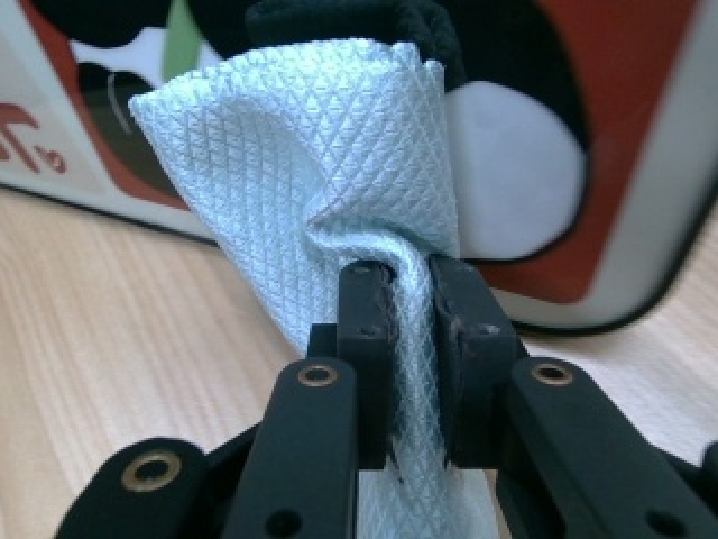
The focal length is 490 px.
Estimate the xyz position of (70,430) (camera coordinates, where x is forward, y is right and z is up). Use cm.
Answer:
(15.2, -9.0, -5.0)

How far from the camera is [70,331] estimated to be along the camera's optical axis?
6.61 inches

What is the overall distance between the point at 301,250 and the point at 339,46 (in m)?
0.04

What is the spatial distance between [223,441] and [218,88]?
96mm

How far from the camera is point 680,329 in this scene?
11.8 cm

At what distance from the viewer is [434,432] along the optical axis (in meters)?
0.09

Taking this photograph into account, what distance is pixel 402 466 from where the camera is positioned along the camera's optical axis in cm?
8.6

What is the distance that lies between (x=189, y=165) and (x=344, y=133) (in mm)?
34

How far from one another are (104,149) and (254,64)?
0.09 m

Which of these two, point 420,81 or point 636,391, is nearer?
point 420,81

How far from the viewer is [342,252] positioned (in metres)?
0.10

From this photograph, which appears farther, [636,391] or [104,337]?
[104,337]

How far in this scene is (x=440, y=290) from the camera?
88mm

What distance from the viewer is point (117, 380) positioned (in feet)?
0.51

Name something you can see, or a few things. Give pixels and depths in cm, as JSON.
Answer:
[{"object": "board", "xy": [665, 144], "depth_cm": 8.1}, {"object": "cloth", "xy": [328, 144], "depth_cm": 8.8}]

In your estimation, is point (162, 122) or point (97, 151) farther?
point (97, 151)

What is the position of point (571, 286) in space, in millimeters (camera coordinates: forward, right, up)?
(114, 50, -4)

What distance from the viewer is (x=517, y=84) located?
84 millimetres
